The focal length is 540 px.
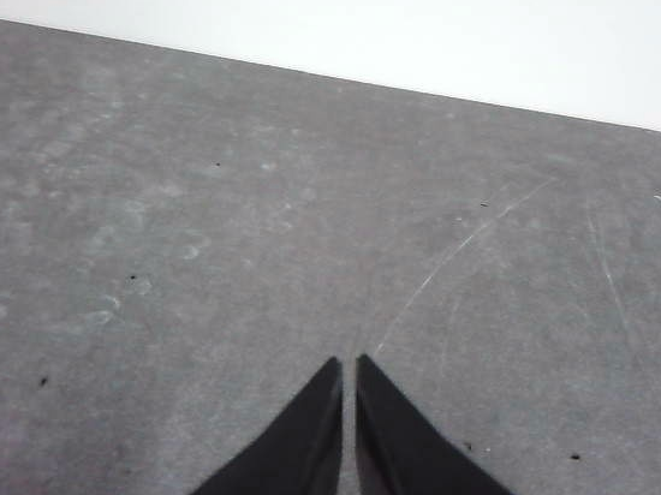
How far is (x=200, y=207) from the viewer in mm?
394

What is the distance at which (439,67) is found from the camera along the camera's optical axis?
2.245 ft

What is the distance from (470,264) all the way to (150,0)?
0.519 metres

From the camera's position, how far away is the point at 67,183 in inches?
15.44

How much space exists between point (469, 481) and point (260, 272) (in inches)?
10.91

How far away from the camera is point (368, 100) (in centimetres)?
65.3

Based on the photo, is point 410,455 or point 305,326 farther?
point 305,326

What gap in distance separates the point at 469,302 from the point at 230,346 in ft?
0.515

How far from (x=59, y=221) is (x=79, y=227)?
0.047ft

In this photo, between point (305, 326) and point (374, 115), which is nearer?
point (305, 326)

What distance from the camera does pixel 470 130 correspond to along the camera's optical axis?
0.621 metres

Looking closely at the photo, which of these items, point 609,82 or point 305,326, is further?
point 609,82

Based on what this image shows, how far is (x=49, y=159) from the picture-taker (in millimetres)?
416

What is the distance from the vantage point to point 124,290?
1.016ft

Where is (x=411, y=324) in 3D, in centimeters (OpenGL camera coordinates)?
(4.9, -4.7, -32.3)

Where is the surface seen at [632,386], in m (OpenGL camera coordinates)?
(0.174, -0.080, -0.309)

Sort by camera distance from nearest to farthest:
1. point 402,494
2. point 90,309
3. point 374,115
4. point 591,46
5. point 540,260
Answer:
1. point 402,494
2. point 90,309
3. point 540,260
4. point 374,115
5. point 591,46

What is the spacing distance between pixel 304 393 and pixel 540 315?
28.6 centimetres

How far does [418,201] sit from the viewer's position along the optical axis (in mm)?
457

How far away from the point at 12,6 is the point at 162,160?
0.407 m

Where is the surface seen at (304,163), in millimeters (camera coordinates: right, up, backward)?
(-23, 74, -480)

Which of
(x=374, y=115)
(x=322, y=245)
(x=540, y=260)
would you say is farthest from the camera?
(x=374, y=115)

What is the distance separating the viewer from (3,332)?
27.1 centimetres
